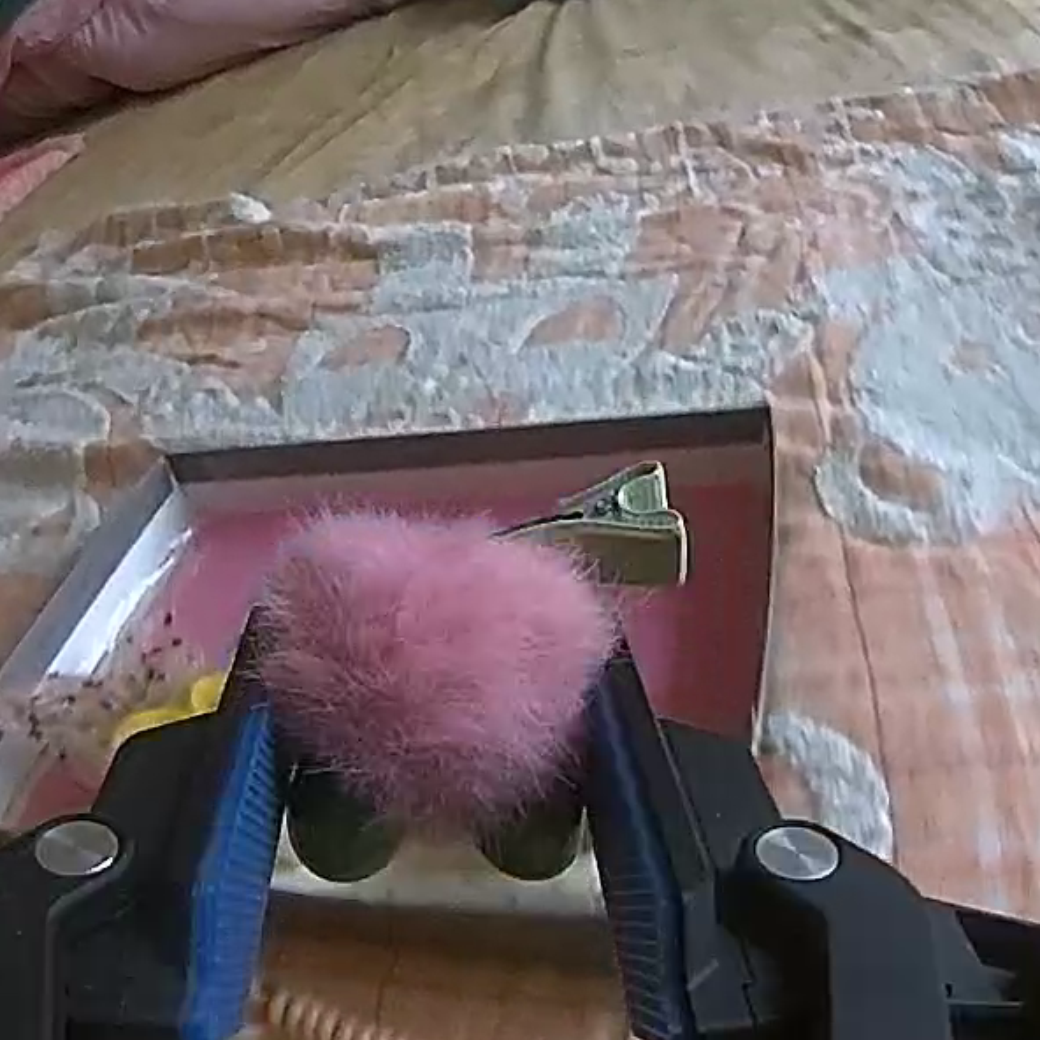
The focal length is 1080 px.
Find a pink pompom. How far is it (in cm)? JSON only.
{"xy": [427, 663], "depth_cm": 10.6}
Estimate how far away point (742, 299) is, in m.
0.560
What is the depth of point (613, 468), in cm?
44.8
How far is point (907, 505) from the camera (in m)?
0.393
